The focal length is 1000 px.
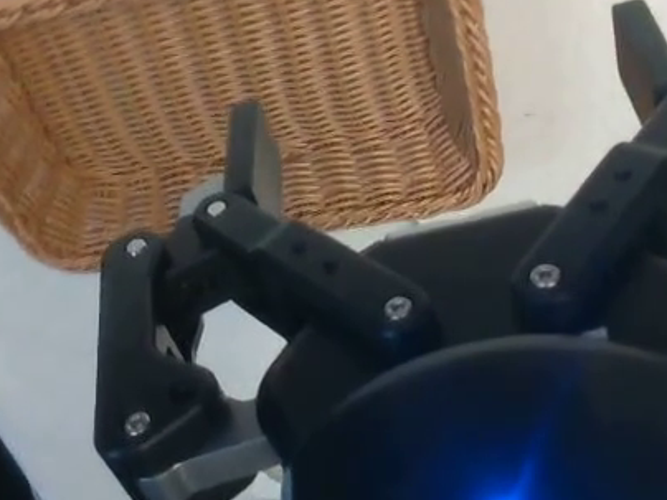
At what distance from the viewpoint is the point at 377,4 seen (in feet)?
1.793

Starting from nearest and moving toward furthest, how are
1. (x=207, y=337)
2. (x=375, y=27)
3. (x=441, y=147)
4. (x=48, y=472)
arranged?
1. (x=375, y=27)
2. (x=441, y=147)
3. (x=207, y=337)
4. (x=48, y=472)

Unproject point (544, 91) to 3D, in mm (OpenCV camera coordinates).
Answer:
(126, -95, 606)

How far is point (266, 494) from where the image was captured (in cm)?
85.8

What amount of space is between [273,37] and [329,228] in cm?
11.9

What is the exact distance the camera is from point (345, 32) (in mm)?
558

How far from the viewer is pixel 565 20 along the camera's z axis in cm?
57.3

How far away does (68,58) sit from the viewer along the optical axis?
22.27 inches

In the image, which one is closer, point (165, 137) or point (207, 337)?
point (165, 137)

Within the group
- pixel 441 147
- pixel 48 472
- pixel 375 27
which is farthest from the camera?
pixel 48 472

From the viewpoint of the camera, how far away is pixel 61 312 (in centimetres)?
73.2

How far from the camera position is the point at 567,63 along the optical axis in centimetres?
59.3

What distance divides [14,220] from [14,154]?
39mm

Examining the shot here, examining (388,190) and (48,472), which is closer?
(388,190)

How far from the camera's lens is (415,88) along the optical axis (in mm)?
585

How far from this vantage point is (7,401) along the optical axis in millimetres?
802

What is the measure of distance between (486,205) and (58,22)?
294mm

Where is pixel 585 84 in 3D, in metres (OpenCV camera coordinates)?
(0.150, -0.099, 0.604)

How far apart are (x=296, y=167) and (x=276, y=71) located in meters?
0.066

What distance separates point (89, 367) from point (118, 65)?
0.291 m

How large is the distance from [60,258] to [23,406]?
0.239m

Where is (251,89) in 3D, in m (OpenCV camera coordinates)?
(-0.048, -0.094, 0.582)

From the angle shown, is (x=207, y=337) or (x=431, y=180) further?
(x=207, y=337)
